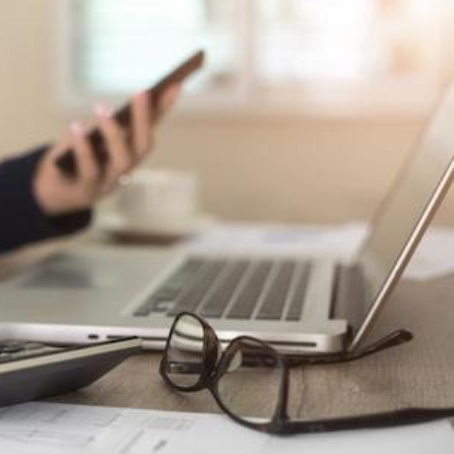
Tell me the distance between the smartphone at pixel column 125, row 114 and the laptop keyboard at pixel column 232, row 289. -> Looks like 0.26 m.
What's the end-to-end length of the smartphone at pixel column 125, row 114? -> 0.16 m end to end.
Compare the depth of the smartphone at pixel column 125, row 114 and the laptop keyboard; which is closer to the camera? -> The laptop keyboard, by the look of it.
